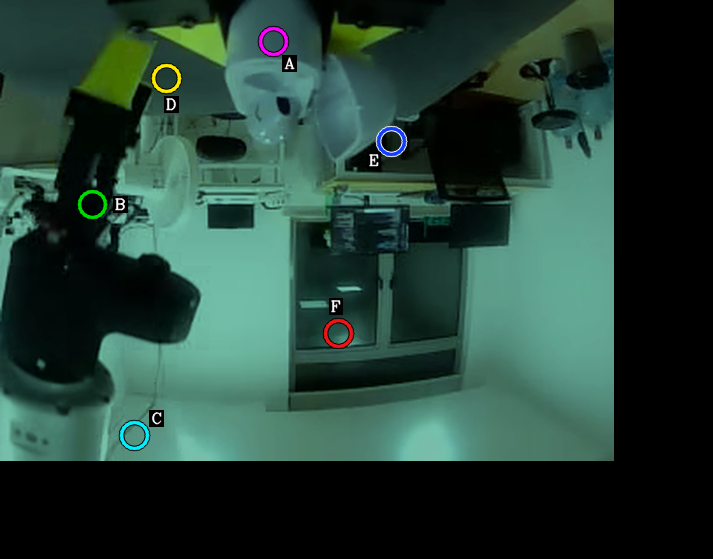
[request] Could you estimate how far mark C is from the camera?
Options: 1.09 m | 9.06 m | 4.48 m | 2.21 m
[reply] 2.21 m
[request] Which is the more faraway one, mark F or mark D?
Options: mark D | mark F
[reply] mark F
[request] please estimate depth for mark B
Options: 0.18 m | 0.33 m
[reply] 0.18 m
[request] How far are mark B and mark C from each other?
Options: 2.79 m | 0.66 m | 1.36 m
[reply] 2.79 m
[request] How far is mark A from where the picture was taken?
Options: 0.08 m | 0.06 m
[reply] 0.08 m
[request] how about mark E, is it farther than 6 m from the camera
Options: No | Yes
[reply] No
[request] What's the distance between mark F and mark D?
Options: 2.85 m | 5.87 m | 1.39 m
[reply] 2.85 m
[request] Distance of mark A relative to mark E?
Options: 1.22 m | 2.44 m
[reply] 2.44 m
